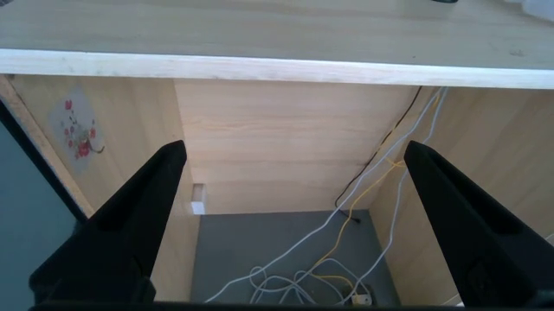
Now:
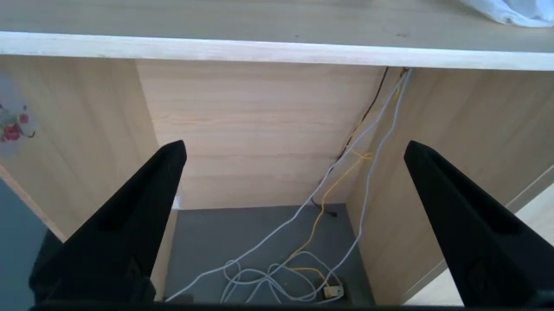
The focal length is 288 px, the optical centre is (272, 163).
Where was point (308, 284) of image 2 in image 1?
[335, 292]
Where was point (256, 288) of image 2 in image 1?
[283, 296]
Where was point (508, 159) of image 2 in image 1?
out of view
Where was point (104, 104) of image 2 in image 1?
[150, 113]
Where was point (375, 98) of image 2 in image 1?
[410, 104]
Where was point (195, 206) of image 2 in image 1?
[220, 210]
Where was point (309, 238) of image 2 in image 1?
[334, 245]
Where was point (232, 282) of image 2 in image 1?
[259, 290]
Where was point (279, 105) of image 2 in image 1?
[313, 112]
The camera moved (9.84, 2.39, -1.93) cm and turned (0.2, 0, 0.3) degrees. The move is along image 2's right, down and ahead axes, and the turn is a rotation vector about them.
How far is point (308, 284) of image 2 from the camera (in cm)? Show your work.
Match in image 1: (335, 292)
Lens distortion: small
Corrected for the turn = (335, 292) rotated by (-0.2, 0, -0.3) degrees = (336, 293)
Parallax in x = 336 − 308 = 28 px
Pixels from centre = 336 − 272 = 64 px
Depth = (focal length × move right − pixels from centre × move ahead) / parallax = (288 × 9.84 − 64 × (-1.93)) / 28 = (2833.92 − (-123.52)) / 28 = 2957.44 / 28 = 105.6 cm
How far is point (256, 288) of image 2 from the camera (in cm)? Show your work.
Match in image 1: (283, 296)
Lens distortion: small
Corrected for the turn = (283, 296) rotated by (-0.2, 0, -0.3) degrees = (284, 297)
Parallax in x = 284 − 256 = 28 px
Pixels from centre = 284 − 272 = 12 px
Depth = (focal length × move right − pixels from centre × move ahead) / parallax = (288 × 9.84 − 12 × (-1.93)) / 28 = (2833.92 − (-23.16)) / 28 = 2857.08 / 28 = 102.0 cm
